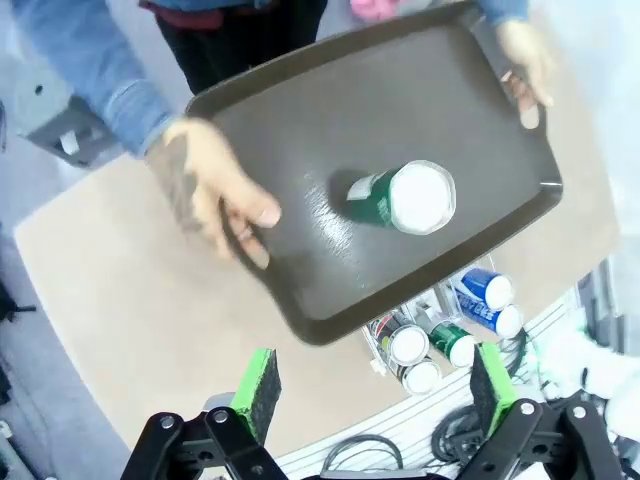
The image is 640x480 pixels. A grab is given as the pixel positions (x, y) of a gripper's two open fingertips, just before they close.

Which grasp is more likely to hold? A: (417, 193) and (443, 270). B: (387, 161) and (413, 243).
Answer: B

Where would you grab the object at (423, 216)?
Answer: [[403, 152], [406, 244]]

